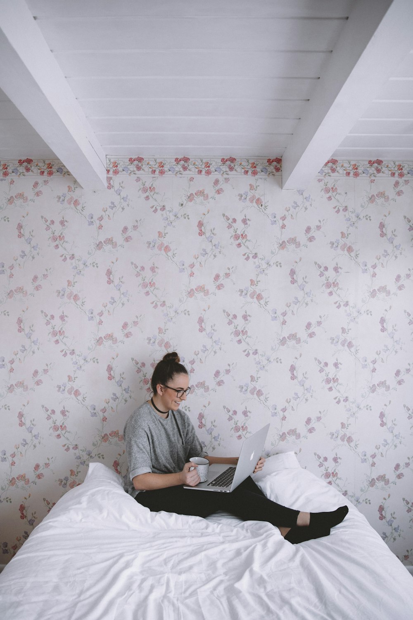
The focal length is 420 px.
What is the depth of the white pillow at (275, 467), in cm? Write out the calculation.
Opposite edges: (251, 476), (297, 460)
Actual span ≈ 27.3 cm
Span in the image = √((297 − 251)² + (476 − 460)²) = 49 px
Depth = focal length × actual span ÷ span in the image = 420 × 27.3 ÷ 49 = 234.0 cm
